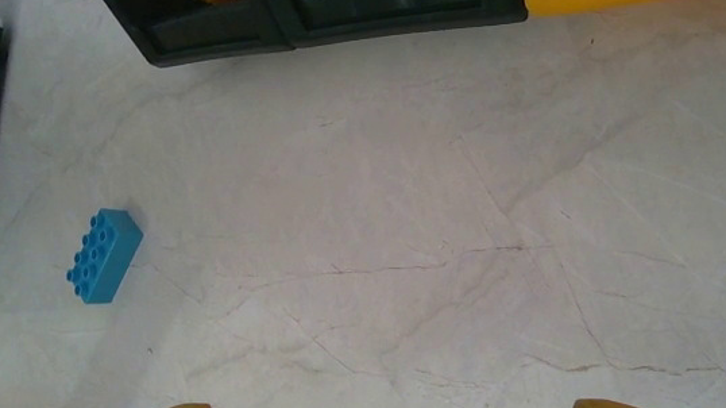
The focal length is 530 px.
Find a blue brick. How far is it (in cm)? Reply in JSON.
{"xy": [114, 237], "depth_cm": 36.3}
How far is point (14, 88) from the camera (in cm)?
51.0
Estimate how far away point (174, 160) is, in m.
0.361
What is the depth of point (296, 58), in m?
0.304
